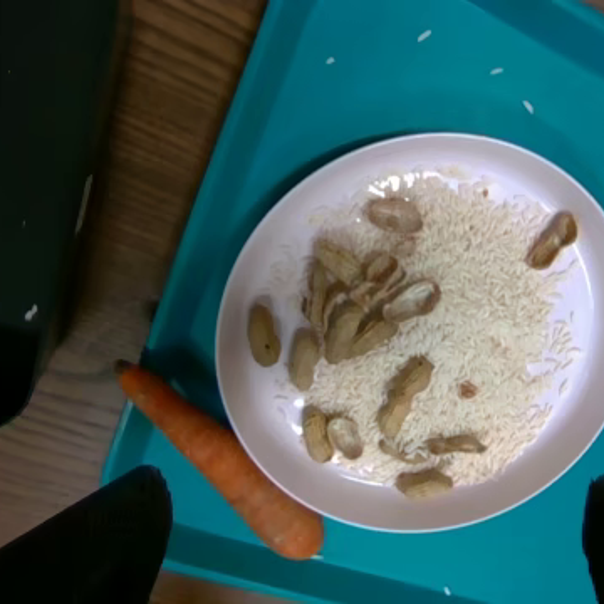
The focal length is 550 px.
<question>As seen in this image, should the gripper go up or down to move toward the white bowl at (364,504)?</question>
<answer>Down.</answer>
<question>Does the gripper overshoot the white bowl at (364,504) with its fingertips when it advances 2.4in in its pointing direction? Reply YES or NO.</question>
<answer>NO.</answer>
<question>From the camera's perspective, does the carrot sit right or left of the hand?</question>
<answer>Left.</answer>
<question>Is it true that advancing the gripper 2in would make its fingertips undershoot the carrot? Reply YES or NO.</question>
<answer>YES.</answer>
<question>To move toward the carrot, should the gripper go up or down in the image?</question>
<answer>Down.</answer>
